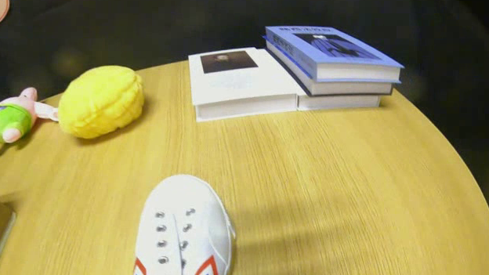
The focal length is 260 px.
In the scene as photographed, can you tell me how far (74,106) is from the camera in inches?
13.07

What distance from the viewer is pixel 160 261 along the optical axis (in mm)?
163

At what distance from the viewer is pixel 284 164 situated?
1.023 feet

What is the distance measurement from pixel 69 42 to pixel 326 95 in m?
0.712

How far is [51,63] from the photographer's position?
63.5 centimetres

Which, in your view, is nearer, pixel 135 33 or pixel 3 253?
pixel 3 253

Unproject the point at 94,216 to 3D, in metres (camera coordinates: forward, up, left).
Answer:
(0.261, -0.108, 0.183)

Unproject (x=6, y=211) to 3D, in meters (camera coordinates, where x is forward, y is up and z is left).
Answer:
(0.247, -0.111, 0.351)

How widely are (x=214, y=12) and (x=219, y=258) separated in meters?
0.667

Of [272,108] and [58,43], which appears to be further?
[58,43]

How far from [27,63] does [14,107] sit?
0.363 metres

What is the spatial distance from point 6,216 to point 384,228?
50.6 cm

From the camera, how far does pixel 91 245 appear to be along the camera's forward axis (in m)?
0.225

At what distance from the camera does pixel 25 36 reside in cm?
55.0

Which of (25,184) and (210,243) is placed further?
(25,184)

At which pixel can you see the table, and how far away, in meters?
(362,214), 0.245 meters

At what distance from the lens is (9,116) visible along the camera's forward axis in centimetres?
39.0

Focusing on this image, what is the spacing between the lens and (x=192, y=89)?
41.8cm
